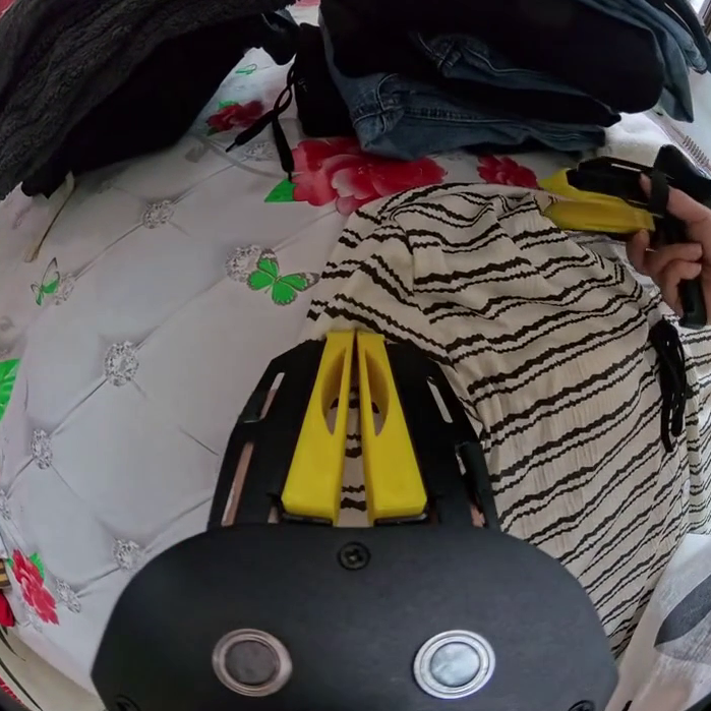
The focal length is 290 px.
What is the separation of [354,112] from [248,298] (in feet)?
0.613

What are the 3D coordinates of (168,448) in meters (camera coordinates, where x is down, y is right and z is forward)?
(0.065, -0.126, 0.165)

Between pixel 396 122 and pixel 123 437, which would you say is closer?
pixel 123 437

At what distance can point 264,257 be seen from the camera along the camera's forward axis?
206mm

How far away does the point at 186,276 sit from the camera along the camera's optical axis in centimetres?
19.8

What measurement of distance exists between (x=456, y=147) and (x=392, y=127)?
9.9 cm

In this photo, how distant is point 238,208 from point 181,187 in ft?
0.260

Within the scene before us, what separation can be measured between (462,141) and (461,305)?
199mm

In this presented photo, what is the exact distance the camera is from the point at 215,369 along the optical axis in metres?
0.182

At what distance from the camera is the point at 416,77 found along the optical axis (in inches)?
6.66

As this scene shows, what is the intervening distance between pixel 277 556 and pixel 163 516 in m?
0.171

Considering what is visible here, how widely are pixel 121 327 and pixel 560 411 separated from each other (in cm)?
34.4

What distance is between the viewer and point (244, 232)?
21.1 cm

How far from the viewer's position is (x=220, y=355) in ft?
0.605

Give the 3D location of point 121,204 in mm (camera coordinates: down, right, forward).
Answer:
(-152, -249, 214)

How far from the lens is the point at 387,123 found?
20.0 centimetres

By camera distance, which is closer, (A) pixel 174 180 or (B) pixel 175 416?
(B) pixel 175 416

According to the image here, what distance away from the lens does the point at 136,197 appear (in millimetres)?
217

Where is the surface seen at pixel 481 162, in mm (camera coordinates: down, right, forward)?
(-214, 142, 256)

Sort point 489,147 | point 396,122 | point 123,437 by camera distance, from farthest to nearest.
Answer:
point 489,147, point 396,122, point 123,437

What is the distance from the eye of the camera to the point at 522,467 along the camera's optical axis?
0.168 metres

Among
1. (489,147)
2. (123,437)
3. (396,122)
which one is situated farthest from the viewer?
(489,147)
